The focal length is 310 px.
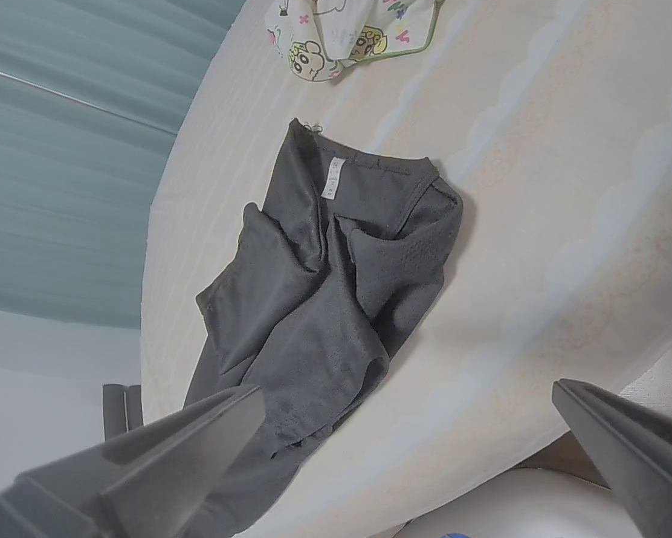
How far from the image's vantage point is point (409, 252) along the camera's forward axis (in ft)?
0.439

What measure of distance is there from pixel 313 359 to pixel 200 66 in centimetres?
169.2

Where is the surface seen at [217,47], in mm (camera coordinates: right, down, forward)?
(-631, -1052, 1301)

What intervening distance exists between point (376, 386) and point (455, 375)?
0.049 meters

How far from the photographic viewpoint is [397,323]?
0.146 m

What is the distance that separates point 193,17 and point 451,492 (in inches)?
70.77

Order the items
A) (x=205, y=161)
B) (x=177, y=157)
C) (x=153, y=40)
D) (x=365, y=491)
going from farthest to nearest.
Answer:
(x=153, y=40) > (x=177, y=157) > (x=205, y=161) > (x=365, y=491)

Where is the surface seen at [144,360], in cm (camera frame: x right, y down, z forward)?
(-58.6, 28.1, 89.1)

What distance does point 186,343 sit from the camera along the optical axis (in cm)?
49.6

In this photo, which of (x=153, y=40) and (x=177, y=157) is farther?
(x=153, y=40)

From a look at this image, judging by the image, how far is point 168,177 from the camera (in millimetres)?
1106

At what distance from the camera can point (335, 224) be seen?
207 millimetres

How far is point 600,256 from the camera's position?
0.296ft

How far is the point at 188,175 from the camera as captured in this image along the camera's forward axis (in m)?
0.741

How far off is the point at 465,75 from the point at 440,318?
5.35 inches

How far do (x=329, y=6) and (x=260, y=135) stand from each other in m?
0.214

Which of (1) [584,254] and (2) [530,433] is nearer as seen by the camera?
(1) [584,254]

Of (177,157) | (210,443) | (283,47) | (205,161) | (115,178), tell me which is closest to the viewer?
(210,443)

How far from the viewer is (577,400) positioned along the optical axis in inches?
2.58

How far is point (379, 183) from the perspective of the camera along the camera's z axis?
0.185 metres

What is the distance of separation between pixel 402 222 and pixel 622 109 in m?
0.115

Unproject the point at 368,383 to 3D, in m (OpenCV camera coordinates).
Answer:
(0.015, 0.058, 0.155)

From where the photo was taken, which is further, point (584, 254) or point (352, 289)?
point (352, 289)
